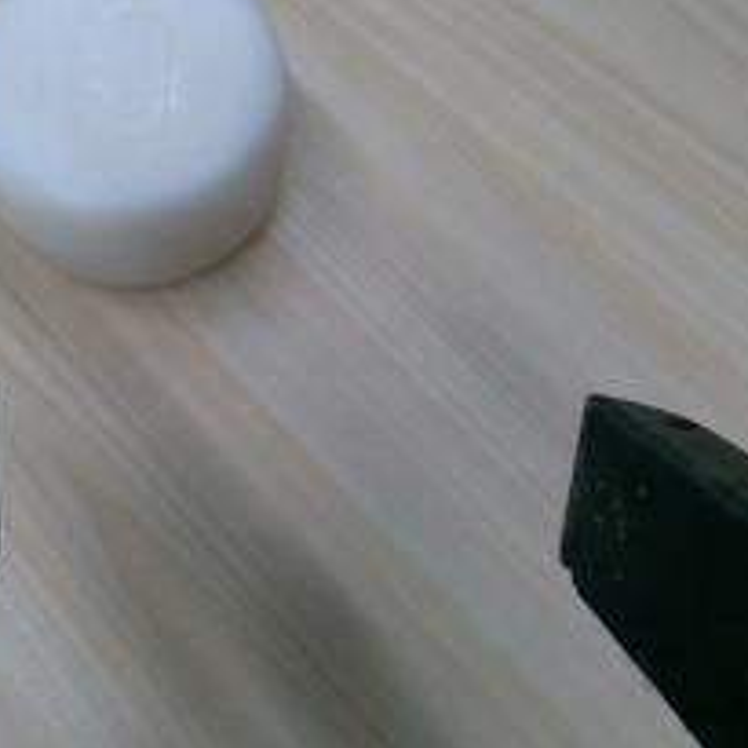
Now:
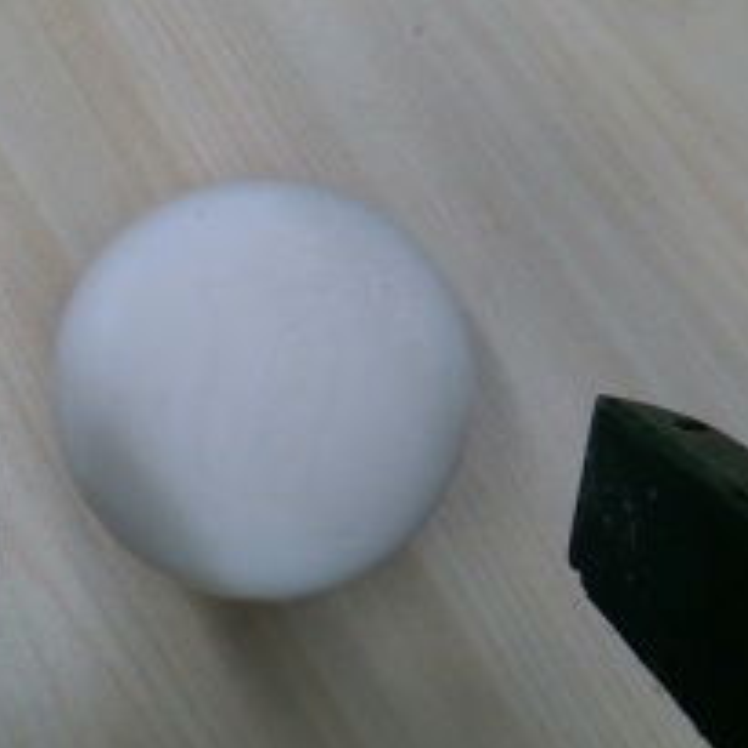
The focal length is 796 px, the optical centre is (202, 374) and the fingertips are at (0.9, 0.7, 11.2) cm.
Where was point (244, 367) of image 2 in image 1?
[98, 54]
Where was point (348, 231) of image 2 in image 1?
out of view
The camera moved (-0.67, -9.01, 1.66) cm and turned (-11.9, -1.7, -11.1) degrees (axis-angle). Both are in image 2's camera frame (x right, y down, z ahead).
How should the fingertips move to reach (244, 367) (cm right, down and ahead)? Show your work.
Match in image 1: (98, 54)
Lens distortion: small
With the camera's turn undone = (98, 54) rotated by (11.9, 1.7, 11.1) degrees = (199, -171)
Parallax in y = -171 - 367 = -538 px
Pixels from centre = -171 - 374 = -545 px
Depth = (focal length * move down - pixels from centre * move ahead) / parallax = (796 * (-9.01) - (-545) * 1.66) / (-538) = (-7171.96 - (-904.7)) / (-538) = -6267.26 / (-538) = 11.6 cm
Right of the camera = (x - centre x) * depth / focal length = (244 - 202) * 11.6 / 796 = 0.6 cm
Down from the camera = (y - centre y) * depth / focal length = (367 - 374) * 11.6 / 796 = -0.1 cm
From the fingertips = (right, down, depth) - fingertips = (0.6, -0.1, 11.6) - (0.9, 0.7, 11.2) = (-0.3, -0.8, 0.4) cm
Between the fingers? maybe
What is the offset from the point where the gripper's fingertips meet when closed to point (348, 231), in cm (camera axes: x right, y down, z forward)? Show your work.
Match in image 1: out of view, so can't triangulate
Estimated depth: about 11.9 cm
Right of the camera = (x - centre x) * depth / focal length = (348 - 202) * 11.9 / 796 = 2.2 cm
Down from the camera = (y - centre y) * depth / focal length = (231 - 374) * 11.9 / 796 = -2.1 cm
From the fingertips = (right, down, depth) - fingertips = (2.2, -2.1, 11.9) - (0.9, 0.7, 11.2) = (1.3, -2.8, 0.7) cm
Between the fingers? no
